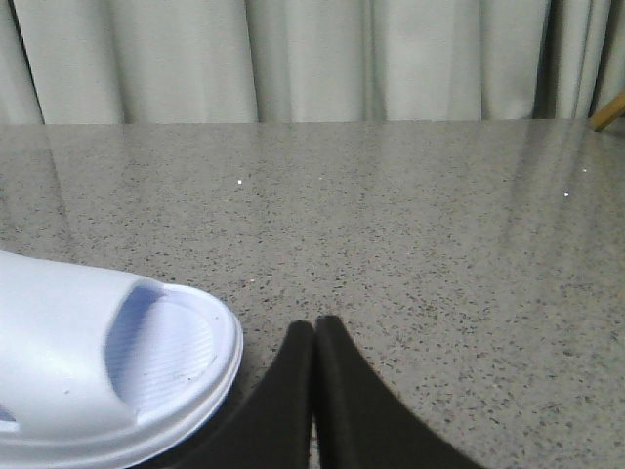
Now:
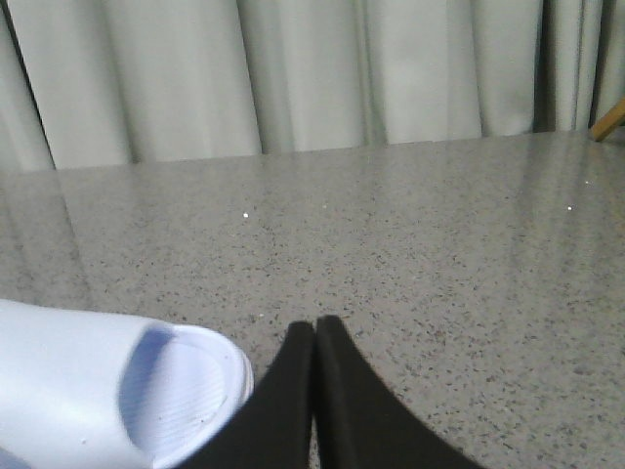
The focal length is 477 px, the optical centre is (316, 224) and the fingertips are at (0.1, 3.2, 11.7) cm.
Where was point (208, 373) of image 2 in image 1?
[197, 332]
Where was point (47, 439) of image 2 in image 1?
[30, 387]
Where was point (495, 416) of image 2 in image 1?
[483, 391]
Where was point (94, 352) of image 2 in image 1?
[81, 304]
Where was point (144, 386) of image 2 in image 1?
[130, 341]
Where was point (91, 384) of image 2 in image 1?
[77, 336]
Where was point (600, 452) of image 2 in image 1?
[585, 432]
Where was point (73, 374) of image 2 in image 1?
[60, 326]
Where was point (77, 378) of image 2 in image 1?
[64, 330]
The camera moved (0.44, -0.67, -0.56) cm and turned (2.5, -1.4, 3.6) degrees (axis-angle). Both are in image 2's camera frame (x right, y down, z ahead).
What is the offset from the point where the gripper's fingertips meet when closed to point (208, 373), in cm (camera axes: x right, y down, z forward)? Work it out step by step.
Same point in image 1: (197, 332)
Lens distortion: small, but the parallax is too slight for a reliable depth
Depth by eye ≈ 21.6 cm
Right of the camera = (x - centre x) × depth / focal length = (208 - 316) × 21.6 / 477 = -4.9 cm
Down from the camera = (y - centre y) × depth / focal length = (373 - 224) × 21.6 / 477 = 6.7 cm
Offset = (right, down, depth) - fingertips = (-4.9, 6.7, 21.6) - (0.1, 3.2, 11.7) = (-5.0, 3.5, 9.9) cm
Between the fingers? no
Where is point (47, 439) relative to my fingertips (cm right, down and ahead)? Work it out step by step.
Same point in image 1: (30, 387)
Lens distortion: small
With the camera's turn undone = (30, 387) rotated by (-2.5, 1.4, -3.6) degrees = (52, 426)
Disparity in y = 426 - 439 = -13 px
Pixels from centre = 426 - 224 = 202 px
Depth = (focal length × move down - pixels from centre × move ahead) / disparity = (477 × (-0.67) - 202 × (-0.56)) / (-13) = (-319.59 - (-113.12)) / (-13) = -206.47 / (-13) = 15.9 cm
Right of the camera = (x - centre x) × depth / focal length = (47 - 316) × 15.9 / 477 = -9.0 cm
Down from the camera = (y - centre y) × depth / focal length = (439 - 224) × 15.9 / 477 = 7.2 cm
Offset = (right, down, depth) - fingertips = (-9.0, 7.2, 15.9) - (0.1, 3.2, 11.7) = (-9.1, 4.0, 4.2) cm
Between the fingers? no
